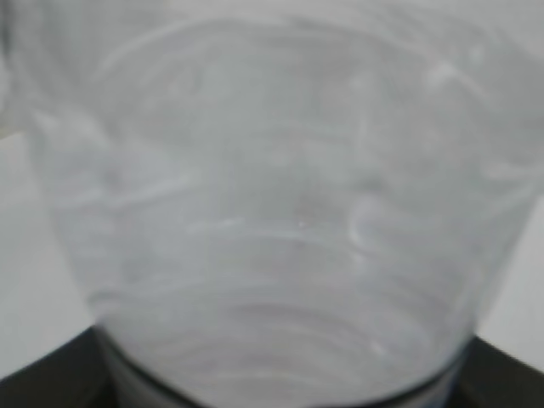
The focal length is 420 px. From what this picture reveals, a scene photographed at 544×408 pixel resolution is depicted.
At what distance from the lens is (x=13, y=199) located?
32.0 centimetres

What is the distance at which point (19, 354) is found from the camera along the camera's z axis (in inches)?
8.71

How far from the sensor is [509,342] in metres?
0.253

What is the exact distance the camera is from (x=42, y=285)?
258 mm

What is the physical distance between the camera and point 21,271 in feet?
0.870

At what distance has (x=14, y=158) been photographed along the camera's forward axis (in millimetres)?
360

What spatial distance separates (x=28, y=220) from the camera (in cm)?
30.2

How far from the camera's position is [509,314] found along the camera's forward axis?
0.885 feet

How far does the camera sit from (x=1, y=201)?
31.7 cm
